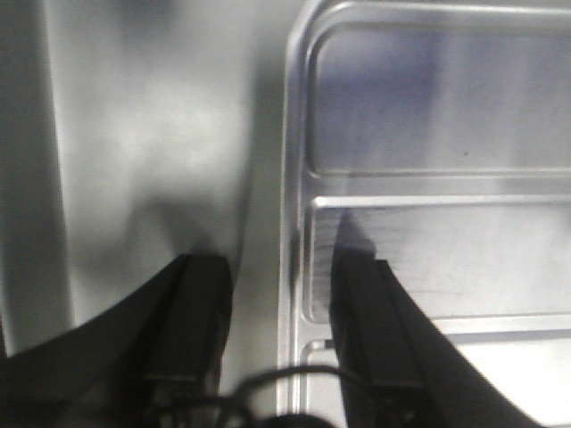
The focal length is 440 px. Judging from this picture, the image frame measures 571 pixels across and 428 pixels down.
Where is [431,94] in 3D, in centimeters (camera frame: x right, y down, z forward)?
(4.2, -2.7, 12.0)

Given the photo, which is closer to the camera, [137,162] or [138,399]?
[138,399]

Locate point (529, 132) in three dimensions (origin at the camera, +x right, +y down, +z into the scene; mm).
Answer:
(72, -18, 125)

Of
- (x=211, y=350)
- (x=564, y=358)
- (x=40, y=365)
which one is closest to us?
(x=40, y=365)

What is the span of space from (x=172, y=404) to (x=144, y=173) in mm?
60

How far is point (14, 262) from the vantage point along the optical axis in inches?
4.22

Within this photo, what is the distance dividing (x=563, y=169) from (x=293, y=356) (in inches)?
3.83

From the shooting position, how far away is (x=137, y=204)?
123 mm

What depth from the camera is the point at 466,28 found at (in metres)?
0.114

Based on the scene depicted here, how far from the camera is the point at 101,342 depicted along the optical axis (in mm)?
73

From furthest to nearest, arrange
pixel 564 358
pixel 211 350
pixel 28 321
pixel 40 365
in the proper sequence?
pixel 564 358 > pixel 28 321 > pixel 211 350 > pixel 40 365

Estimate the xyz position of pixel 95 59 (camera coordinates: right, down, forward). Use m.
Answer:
(-0.046, -0.035, 0.114)

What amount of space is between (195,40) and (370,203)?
2.56 inches

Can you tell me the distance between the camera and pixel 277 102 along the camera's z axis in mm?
119

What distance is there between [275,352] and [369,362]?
66mm

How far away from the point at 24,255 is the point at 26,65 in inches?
1.82

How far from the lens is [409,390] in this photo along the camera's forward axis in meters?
0.072

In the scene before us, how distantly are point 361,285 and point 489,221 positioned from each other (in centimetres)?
5.4

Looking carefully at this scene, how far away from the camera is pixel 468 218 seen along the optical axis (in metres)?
0.131

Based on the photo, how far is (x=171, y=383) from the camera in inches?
3.16

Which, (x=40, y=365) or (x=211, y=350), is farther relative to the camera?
(x=211, y=350)

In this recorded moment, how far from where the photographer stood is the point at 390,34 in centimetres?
11.4

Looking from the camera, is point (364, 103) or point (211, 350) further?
point (364, 103)
